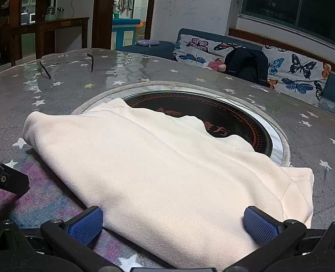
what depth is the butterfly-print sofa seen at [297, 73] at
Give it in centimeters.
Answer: 147.6 cm
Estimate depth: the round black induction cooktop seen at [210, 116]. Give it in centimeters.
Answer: 33.8 cm
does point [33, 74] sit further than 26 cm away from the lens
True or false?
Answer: true
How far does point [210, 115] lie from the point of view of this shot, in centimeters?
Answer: 34.4 cm
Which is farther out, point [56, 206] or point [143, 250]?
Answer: point [56, 206]
